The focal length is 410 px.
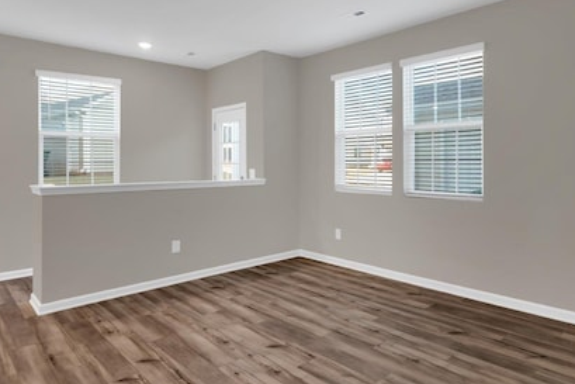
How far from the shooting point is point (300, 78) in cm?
547

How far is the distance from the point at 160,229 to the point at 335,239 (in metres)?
2.04

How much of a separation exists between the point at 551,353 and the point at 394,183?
2.18 meters

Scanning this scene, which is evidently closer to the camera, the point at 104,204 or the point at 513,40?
the point at 513,40

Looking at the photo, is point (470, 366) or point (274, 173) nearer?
point (470, 366)

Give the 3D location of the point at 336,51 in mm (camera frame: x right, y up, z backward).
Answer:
(621, 1757, -4932)

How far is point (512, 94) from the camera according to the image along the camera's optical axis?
3.30 metres

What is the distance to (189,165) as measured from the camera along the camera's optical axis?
20.6ft

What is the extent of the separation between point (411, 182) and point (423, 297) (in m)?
1.18

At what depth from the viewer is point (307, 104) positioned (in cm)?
538

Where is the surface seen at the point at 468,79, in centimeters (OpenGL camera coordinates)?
(172, 106, -365)

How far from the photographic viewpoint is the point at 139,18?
406cm

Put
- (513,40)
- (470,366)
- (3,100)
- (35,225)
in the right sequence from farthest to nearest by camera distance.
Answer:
(3,100) > (35,225) > (513,40) > (470,366)

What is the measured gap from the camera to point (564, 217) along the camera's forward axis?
3061mm

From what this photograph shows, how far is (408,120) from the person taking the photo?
13.8 ft

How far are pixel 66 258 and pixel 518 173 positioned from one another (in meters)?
4.03

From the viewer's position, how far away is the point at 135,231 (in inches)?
169

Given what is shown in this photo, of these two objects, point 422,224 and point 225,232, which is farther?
point 225,232

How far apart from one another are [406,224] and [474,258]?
79cm

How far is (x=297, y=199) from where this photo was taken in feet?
18.3

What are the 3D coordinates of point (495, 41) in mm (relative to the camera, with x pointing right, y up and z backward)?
(1846, 1333, -3373)

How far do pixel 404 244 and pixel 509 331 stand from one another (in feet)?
4.74

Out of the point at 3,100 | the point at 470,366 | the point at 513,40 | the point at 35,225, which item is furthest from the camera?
the point at 3,100
